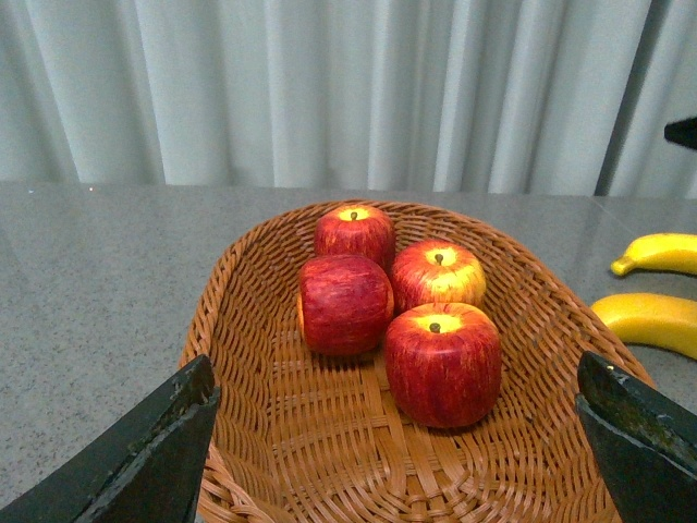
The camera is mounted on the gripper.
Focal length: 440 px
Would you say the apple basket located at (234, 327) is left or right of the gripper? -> left
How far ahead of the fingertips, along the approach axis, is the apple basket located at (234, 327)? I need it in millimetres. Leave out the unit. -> 147
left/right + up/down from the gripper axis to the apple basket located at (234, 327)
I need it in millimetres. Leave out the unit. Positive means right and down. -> [-82, 105]
